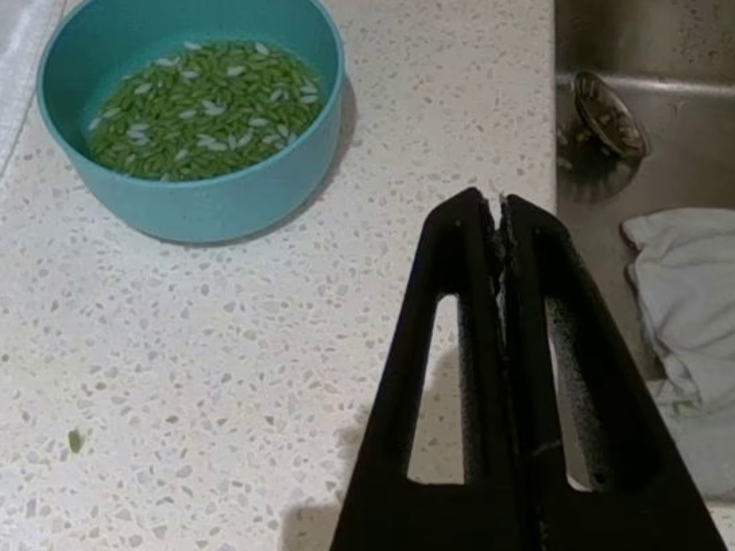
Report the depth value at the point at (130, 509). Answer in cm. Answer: ~30.3 centimeters
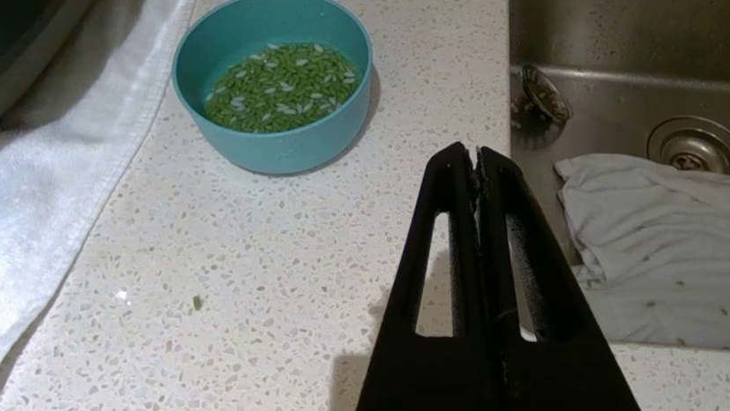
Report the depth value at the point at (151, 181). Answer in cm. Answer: ~35.9 centimeters
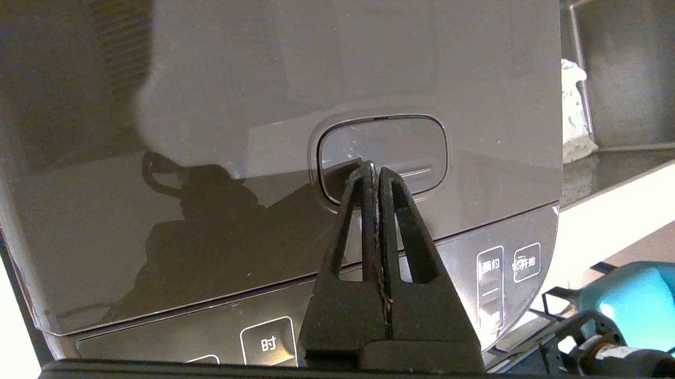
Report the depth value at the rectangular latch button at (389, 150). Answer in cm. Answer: ~14.3 centimeters
